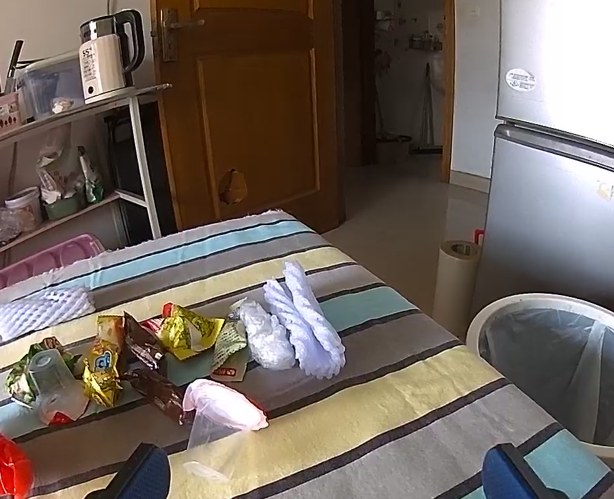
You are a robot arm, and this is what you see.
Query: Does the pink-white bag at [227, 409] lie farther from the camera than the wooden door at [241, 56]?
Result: no
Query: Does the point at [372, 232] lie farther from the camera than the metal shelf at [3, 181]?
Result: yes
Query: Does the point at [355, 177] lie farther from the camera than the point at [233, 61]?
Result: yes
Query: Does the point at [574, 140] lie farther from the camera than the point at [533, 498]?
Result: yes
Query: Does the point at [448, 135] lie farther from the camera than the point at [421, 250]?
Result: yes
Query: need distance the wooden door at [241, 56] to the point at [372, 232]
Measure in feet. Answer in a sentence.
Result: Measured in 3D, the distance from the wooden door at [241, 56] to the point at [372, 232] is 3.2 ft.
